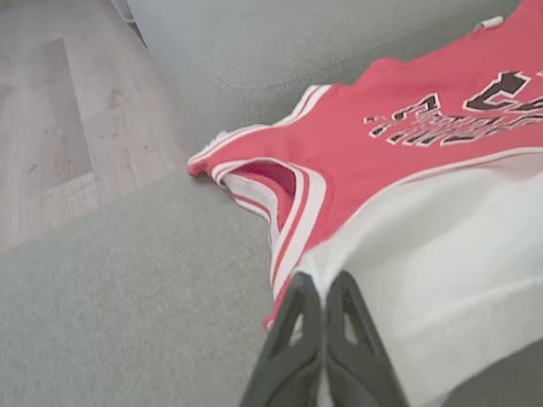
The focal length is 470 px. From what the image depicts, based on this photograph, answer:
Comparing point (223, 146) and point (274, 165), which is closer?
point (274, 165)

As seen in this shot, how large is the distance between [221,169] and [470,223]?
232 mm

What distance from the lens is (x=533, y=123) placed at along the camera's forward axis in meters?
0.256

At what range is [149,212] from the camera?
37.5cm

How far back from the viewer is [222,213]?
0.339 meters

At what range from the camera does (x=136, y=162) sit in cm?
119.0

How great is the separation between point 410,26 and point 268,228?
0.420 metres

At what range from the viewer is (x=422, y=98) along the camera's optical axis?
0.365 metres

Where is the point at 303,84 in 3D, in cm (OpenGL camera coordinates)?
(4.0, 14.3, -57.8)

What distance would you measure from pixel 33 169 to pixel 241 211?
1120 mm

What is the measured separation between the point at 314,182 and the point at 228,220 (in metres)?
0.074

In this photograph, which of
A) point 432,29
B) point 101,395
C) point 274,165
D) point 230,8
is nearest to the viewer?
point 101,395

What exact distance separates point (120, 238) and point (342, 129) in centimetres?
18.2

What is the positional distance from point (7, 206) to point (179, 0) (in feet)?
2.179

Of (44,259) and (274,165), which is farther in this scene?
(44,259)

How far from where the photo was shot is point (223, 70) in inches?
24.89

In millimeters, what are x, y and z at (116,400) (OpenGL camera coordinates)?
(-80, -101, -241)

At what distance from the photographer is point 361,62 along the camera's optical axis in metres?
0.584

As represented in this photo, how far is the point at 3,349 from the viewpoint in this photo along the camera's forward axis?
0.978 ft

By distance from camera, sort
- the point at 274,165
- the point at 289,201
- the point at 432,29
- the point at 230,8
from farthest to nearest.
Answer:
1. the point at 230,8
2. the point at 432,29
3. the point at 274,165
4. the point at 289,201

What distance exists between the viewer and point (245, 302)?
0.264 metres

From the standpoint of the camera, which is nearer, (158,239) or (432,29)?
(158,239)

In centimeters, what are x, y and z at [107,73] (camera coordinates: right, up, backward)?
(-54.7, 43.4, -168.3)
